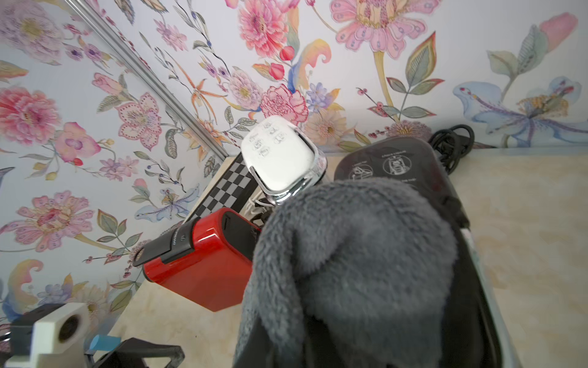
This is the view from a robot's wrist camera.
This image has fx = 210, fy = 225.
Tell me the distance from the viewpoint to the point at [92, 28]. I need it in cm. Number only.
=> 59.2
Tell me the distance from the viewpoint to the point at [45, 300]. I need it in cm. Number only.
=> 55.8
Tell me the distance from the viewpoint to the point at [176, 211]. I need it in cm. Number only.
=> 81.2
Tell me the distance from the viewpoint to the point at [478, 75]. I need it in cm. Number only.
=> 32.7
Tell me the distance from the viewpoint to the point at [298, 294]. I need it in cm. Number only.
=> 7.3
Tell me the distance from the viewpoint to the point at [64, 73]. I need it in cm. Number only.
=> 55.9
